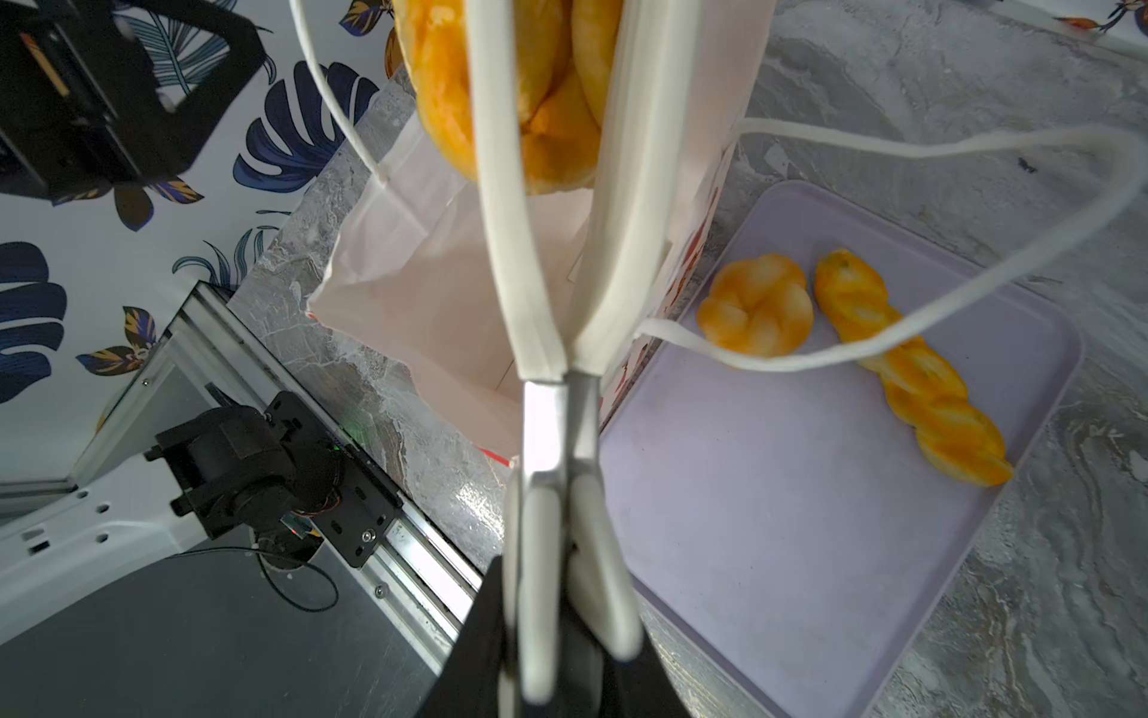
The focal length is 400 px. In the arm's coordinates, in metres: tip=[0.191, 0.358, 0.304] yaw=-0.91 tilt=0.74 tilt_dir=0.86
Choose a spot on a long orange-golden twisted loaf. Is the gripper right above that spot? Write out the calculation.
Long orange-golden twisted loaf: at (927, 395)
Spot straight below the gripper: (578, 584)
Offset right in the image ~ 0.246 m
Offset up in the image ~ 0.077 m
Image right, in the arm's axes = (cos(yaw), sin(yaw)) = (cos(-0.91), sin(-0.91)) = (0.614, -0.790)
Image up, in the arm's axes = (-sin(yaw), cos(yaw)) = (0.790, 0.614)
Move = offset right * image right + offset up * image up = 0.246 * (0.614, -0.790) + 0.077 * (0.790, 0.614) = (0.212, -0.147) m
Target = tip + move = (0.191, 0.358) + (0.212, -0.147) = (0.403, 0.211) m
Length of the move = sqrt(0.212**2 + (-0.147)**2) = 0.258 m
Lined up (within 0.02 m)? 0.258 >= 0.02, so no
